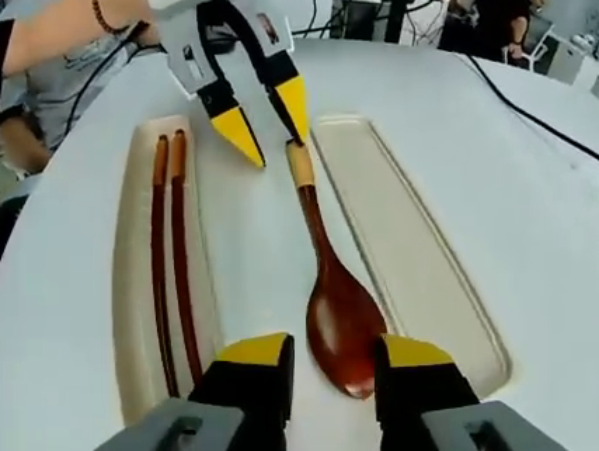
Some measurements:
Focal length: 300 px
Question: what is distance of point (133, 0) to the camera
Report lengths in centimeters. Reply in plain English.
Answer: The depth of point (133, 0) is 15.6 centimeters.

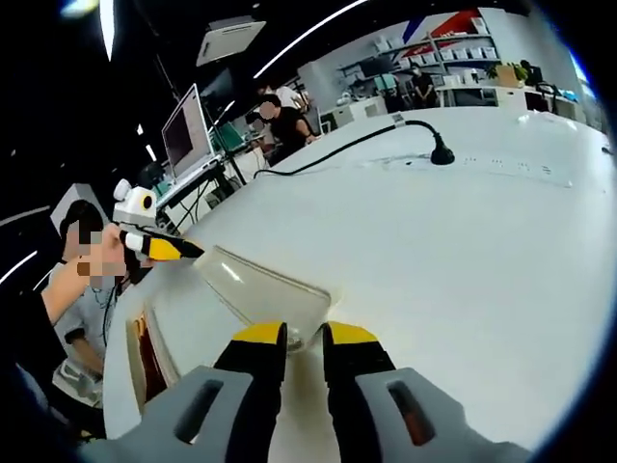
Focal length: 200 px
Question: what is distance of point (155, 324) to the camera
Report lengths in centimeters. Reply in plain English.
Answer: The depth of point (155, 324) is 20.1 centimeters.

